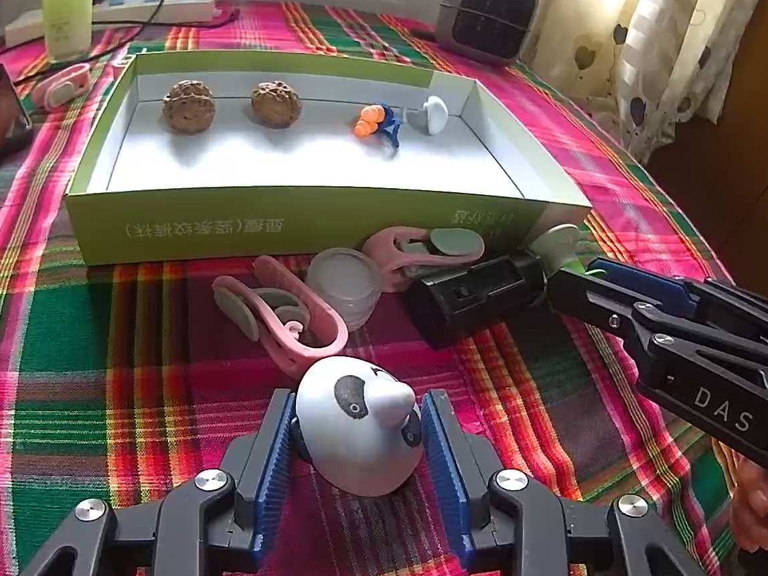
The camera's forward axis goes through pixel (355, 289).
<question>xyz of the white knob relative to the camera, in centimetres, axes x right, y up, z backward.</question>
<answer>[4.8, 11.8, -24.4]</answer>
